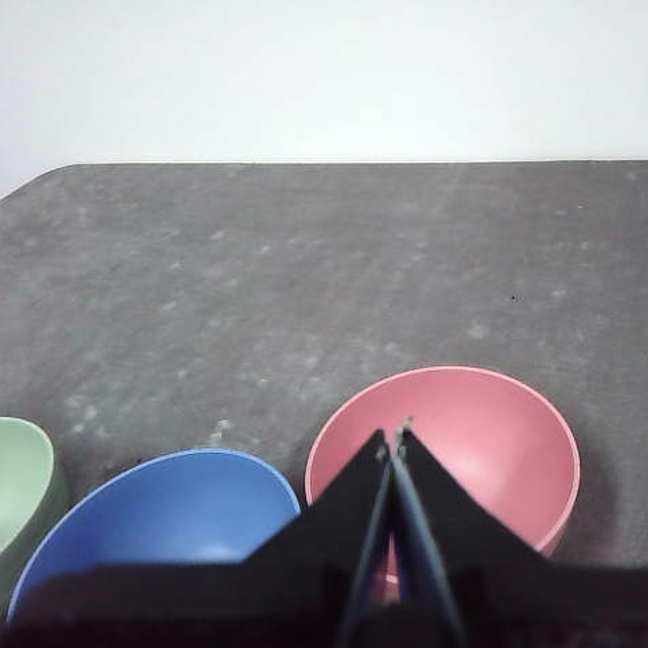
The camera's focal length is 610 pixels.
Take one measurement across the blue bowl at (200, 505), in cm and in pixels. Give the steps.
Actual span ≈ 13.4 cm
Opposite edges: (34, 551), (289, 485)
Span in the image = √((289 - 34)² + (551 - 485)²) = 263 px
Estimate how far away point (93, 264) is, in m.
0.709
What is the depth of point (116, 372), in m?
0.548
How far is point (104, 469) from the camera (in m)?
0.460
